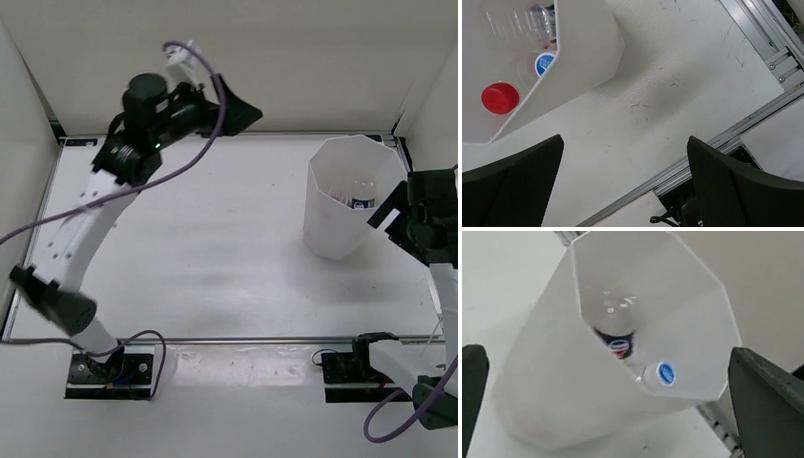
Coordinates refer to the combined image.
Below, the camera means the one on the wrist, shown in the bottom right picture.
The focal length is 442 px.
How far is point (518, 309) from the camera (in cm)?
70.1
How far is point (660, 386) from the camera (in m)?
0.50
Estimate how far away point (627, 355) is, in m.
0.57
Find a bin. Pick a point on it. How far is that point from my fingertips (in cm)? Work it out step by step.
Where the fingertips would meet: at (604, 356), depth ~ 14.9 cm
Bin: at (562, 392), depth ~ 45.9 cm
Ahead = object depth - fingertip depth = 45.9 - 14.9 = 31.0 cm
Right of the fingertips ~ -5.5 cm
Down from the fingertips ~ 7.3 cm
Distance = sqrt(ahead**2 + right**2 + down**2) = sqrt(31.0**2 + (-5.5)**2 + 7.3**2) = 32.3 cm
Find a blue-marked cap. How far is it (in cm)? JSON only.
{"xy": [664, 372], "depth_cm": 50.8}
